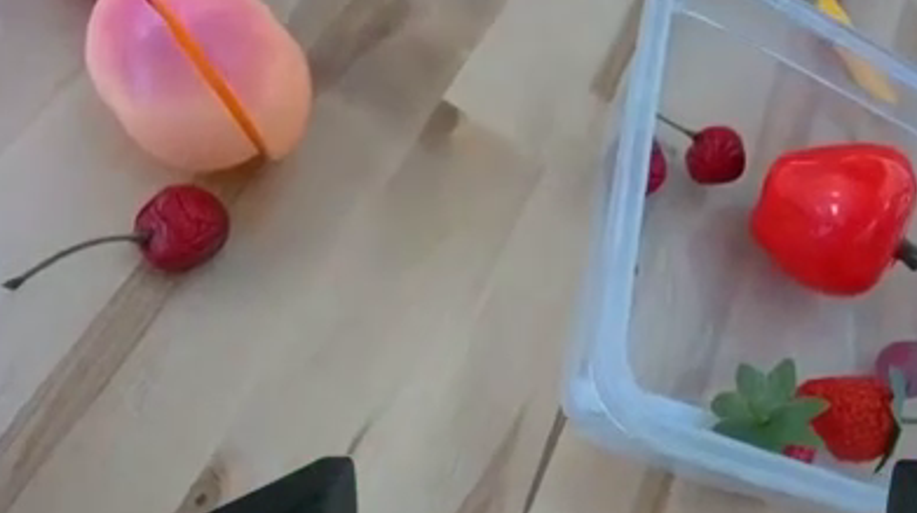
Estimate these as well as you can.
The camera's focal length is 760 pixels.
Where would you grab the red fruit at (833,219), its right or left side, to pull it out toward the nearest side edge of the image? right
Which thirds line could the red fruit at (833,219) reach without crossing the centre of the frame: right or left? right
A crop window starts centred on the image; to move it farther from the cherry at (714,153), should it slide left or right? left
